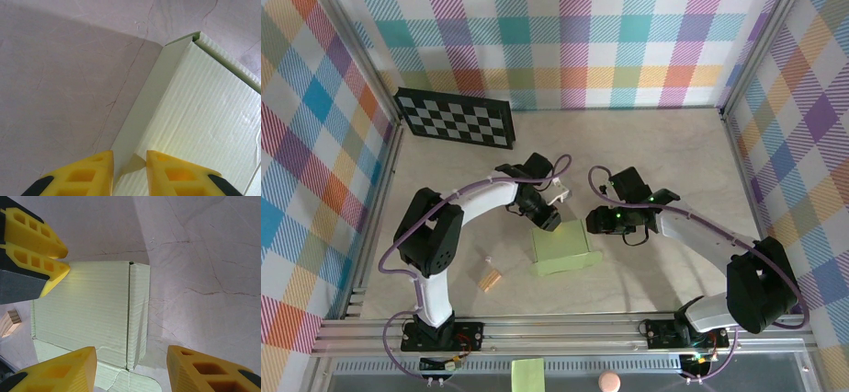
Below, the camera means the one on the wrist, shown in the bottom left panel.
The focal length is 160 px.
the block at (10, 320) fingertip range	29.2cm.
